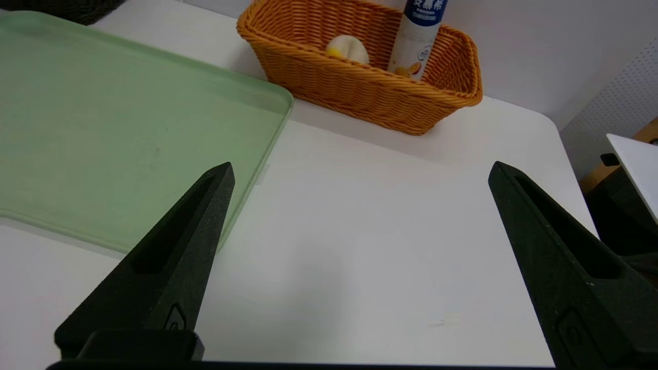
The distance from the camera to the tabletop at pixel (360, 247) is 12.6in.
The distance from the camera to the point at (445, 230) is 14.0in.
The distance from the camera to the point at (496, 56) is 20.1in.
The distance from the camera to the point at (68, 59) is 15.7in.
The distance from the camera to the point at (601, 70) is 19.8in.
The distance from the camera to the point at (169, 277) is 3.0in.
